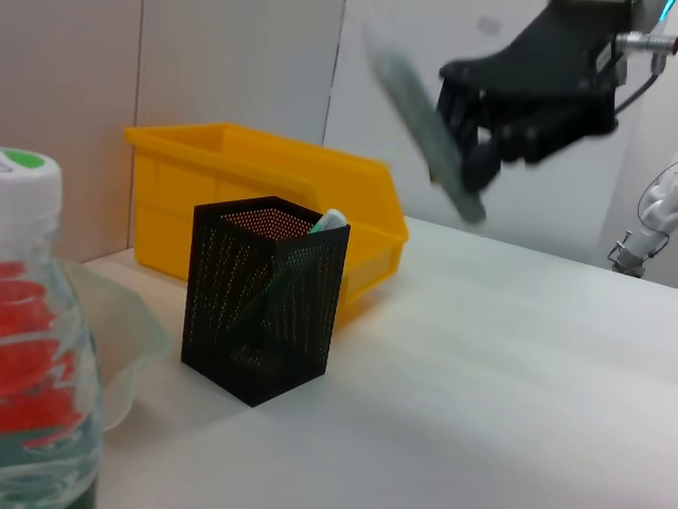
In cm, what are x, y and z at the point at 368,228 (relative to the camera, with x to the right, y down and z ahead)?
(3.3, -2.6, 59.1)

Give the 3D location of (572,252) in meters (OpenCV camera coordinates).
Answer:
(0.321, -0.006, 0.869)

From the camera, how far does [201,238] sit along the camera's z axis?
0.396 m

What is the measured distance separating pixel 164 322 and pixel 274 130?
1.303ft

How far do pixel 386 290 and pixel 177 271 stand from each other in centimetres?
19.7

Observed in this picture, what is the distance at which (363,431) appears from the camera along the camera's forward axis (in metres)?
0.391

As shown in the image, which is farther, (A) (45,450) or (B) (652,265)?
(B) (652,265)

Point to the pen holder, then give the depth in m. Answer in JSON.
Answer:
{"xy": [265, 297], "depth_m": 0.373}

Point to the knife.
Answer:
(424, 127)

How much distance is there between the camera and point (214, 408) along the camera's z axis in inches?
15.31

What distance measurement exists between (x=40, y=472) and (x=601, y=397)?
41.6 centimetres

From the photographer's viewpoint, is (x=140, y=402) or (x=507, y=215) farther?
(x=507, y=215)

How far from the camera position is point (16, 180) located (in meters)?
0.163

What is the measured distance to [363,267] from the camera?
0.509 metres

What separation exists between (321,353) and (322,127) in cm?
57.3

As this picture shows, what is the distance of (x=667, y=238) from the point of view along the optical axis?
192.8cm

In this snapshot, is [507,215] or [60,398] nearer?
[60,398]

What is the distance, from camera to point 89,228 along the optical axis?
566 mm

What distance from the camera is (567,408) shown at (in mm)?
459
